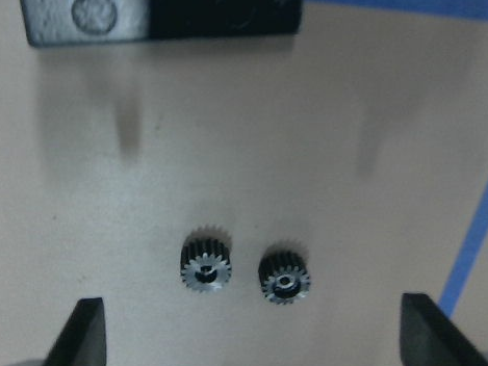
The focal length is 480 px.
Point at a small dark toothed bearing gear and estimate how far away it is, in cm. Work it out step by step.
Location: (284, 276)
Opposite edges: (277, 252), (291, 301)
Size in the image = √((291 − 277)² + (301 − 252)²) = 51 px
Physical size ≈ 2.3 cm
Depth = focal length × physical size / size in the image = 480 × 2.3 / 51 = 21.6 cm
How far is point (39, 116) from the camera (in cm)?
17.5
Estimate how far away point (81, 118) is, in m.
0.176
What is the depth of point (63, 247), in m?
0.200
